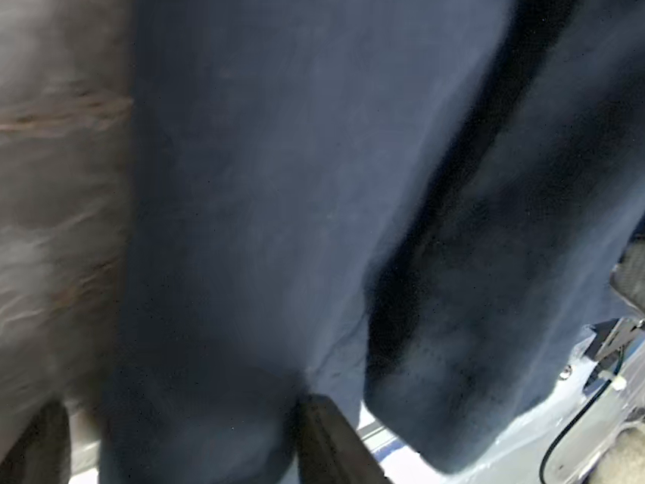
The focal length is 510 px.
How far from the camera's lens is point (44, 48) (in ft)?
0.17

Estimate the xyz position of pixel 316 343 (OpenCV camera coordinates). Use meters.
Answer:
(-0.002, 0.016, 0.096)

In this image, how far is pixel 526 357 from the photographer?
12.9cm

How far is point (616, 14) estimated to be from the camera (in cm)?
8.3

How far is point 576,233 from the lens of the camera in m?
0.11

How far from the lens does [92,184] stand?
2.69 inches

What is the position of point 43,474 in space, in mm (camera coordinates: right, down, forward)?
(-43, 34, 76)

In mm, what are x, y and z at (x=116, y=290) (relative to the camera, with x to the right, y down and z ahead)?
(-35, 8, 83)

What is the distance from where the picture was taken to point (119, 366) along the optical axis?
0.09m

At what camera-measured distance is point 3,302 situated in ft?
0.23

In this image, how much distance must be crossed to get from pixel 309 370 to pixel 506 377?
5.2 cm

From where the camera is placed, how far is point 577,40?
0.09 m

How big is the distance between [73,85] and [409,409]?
4.26 inches

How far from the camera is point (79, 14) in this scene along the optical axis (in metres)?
0.05

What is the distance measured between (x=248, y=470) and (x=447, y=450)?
0.191 ft
